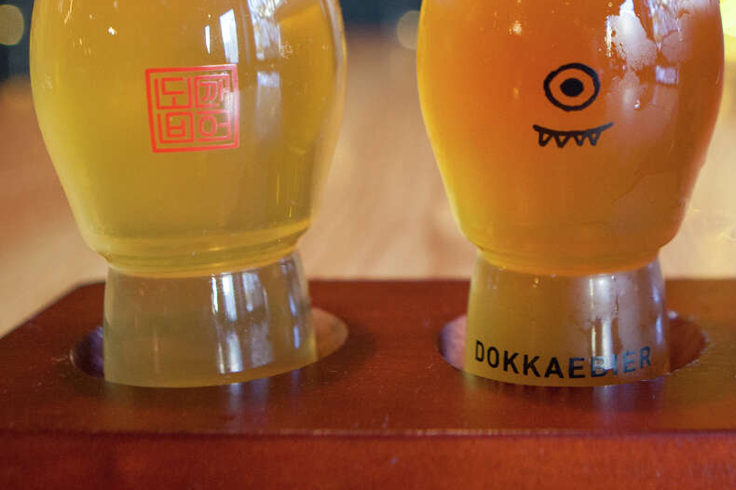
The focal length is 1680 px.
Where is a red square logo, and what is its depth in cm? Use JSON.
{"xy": [194, 108], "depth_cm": 32.8}
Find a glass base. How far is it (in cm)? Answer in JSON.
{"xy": [207, 326], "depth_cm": 34.6}
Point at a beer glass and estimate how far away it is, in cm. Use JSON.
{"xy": [568, 133], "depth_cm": 32.4}
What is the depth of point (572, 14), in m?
0.320
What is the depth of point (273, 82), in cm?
33.5
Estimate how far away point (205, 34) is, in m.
0.328
